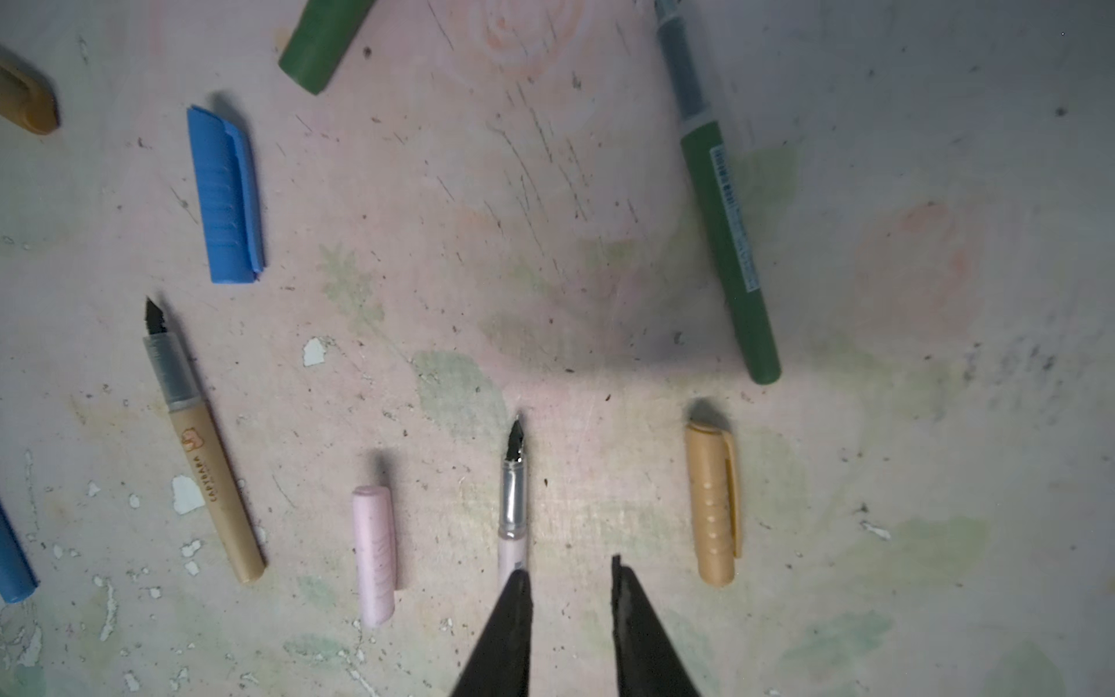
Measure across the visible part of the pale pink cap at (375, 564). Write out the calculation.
Real size ≈ 5.8 cm
Edges: (372, 486), (379, 625)
Apparent size = √((379 - 372)² + (625 - 486)²) = 139 px
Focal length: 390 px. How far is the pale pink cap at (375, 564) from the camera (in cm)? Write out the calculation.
Depth = focal length · real size / apparent size = 390 · 5.8 / 139 = 16.3 cm
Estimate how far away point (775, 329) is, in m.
0.137
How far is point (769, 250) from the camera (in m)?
0.132
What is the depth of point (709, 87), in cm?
12.5
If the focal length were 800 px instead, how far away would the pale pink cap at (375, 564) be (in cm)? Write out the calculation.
Depth = focal length · real size / apparent size = 800 · 5.8 / 139 = 33.4 cm
